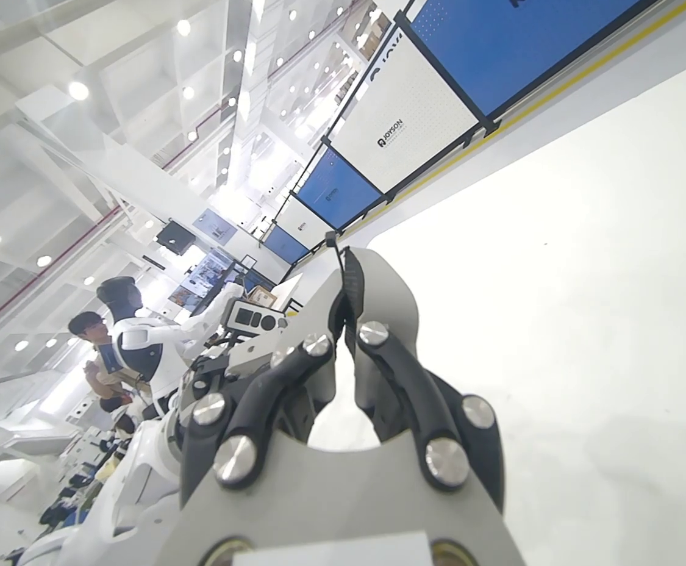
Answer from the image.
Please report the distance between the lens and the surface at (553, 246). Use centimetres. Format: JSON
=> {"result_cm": 28.3}
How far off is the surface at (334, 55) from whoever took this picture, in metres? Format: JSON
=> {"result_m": 5.160}
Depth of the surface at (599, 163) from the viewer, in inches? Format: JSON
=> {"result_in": 11.6}
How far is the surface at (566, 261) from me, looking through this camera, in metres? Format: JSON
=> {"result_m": 0.260}
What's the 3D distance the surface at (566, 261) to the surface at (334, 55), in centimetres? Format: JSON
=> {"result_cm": 668.5}
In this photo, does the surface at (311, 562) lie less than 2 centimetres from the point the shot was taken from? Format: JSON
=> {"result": false}
